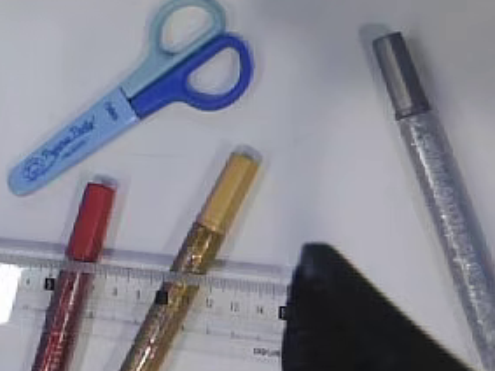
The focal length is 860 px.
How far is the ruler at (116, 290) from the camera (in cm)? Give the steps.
True size ≈ 3.6 cm
Edges: (112, 337), (121, 250)
Size in pixels = sqrt((121 - 112)^2 + (337 - 250)^2) = 87 px
Distance = focal length * true size / size in pixels = 860 * 3.6 / 87 = 35.6 cm
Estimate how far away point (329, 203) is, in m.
0.34
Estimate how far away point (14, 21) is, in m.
0.41
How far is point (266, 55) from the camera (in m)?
0.36
